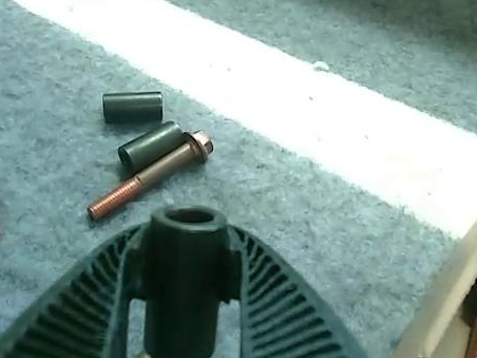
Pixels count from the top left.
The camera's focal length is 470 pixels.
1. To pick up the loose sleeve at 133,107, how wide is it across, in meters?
0.018 m or so.
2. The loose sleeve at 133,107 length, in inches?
It's about 1.4 in long.
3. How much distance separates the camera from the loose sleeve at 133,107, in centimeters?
27.6 cm or so.
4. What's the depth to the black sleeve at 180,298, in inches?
It's about 4.6 in away.
